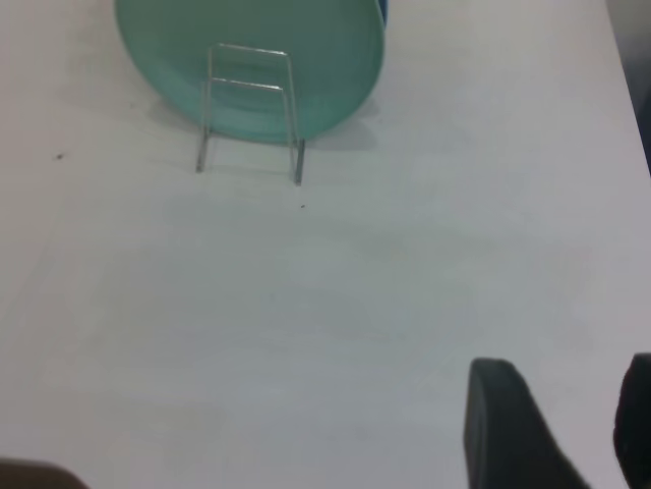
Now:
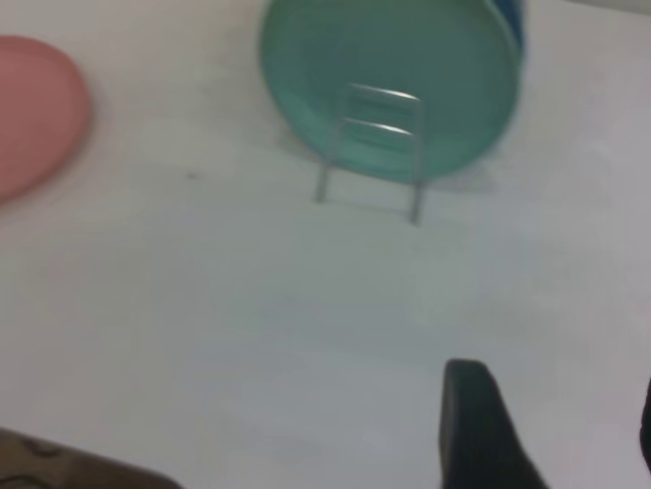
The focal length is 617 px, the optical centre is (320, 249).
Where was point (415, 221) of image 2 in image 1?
[298, 183]
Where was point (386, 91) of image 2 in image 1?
[255, 49]
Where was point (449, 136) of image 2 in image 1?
[322, 93]
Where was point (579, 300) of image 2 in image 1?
[460, 242]
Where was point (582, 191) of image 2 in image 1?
[455, 139]
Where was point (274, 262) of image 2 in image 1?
[155, 236]
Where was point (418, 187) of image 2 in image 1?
[301, 149]
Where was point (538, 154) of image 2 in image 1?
[412, 107]
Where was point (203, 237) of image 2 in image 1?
[76, 219]
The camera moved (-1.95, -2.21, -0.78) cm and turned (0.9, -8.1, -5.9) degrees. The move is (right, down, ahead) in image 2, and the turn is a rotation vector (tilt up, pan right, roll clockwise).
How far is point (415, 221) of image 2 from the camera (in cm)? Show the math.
Same point in image 1: (298, 183)
Lens distortion: small
Corrected for the turn = (298, 183) rotated by (-0.9, 8.1, 5.9) degrees = (392, 195)
Disparity in y = 195 − 221 = -26 px
Pixels from centre = 195 − 249 = -54 px
Depth = (focal length × move down − pixels from centre × move ahead) / disparity = (617 × (-2.21) − (-54) × (-0.78)) / (-26) = (-1363.57 − 42.12) / (-26) = -1405.69 / (-26) = 54.1 cm
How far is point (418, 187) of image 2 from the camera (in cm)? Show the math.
Same point in image 1: (301, 149)
Lens distortion: small
Corrected for the turn = (301, 149) rotated by (-0.9, 8.1, 5.9) degrees = (398, 161)
Disparity in y = 161 − 187 = -26 px
Pixels from centre = 161 − 249 = -88 px
Depth = (focal length × move down − pixels from centre × move ahead) / disparity = (617 × (-2.21) − (-88) × (-0.78)) / (-26) = (-1363.57 − 68.64) / (-26) = -1432.21 / (-26) = 55.1 cm
